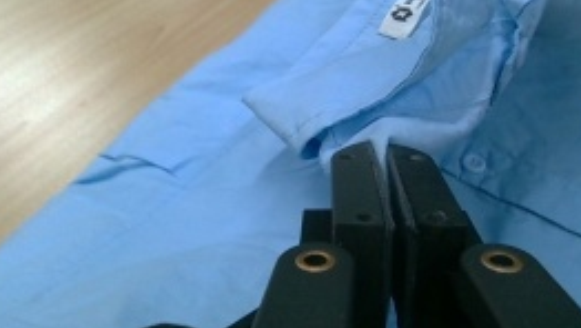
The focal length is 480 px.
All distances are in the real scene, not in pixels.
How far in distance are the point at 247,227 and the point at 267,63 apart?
10.9 centimetres

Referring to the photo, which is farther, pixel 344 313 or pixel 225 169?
pixel 225 169

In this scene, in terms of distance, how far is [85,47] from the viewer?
1.019ft

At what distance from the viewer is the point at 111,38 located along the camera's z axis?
0.314 meters

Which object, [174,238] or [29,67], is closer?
[174,238]

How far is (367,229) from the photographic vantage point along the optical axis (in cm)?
7.8

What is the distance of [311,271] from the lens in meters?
0.070

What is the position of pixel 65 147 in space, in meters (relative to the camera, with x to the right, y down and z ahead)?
(-0.114, -0.009, 0.256)

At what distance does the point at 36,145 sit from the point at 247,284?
0.468 ft

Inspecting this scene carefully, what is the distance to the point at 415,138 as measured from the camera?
139 millimetres

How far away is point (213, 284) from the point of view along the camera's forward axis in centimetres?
19.6

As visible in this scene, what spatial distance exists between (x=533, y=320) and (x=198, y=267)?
0.529 ft

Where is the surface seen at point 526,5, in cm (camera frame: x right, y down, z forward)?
(8.8, -5.9, 17.1)

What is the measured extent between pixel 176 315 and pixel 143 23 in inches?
8.16

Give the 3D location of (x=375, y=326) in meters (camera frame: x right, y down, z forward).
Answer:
(0.014, 0.027, 0.078)

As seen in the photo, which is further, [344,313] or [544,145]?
[544,145]

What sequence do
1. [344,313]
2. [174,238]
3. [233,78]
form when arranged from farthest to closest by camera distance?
[233,78] → [174,238] → [344,313]

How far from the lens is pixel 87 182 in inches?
9.39

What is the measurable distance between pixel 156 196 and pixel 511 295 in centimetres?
19.1

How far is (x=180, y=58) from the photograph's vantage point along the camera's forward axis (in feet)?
0.967

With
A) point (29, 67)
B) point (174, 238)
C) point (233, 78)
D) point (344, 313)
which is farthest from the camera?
point (29, 67)

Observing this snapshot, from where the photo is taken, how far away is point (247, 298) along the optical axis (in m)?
0.190

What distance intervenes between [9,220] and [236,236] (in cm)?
10.5
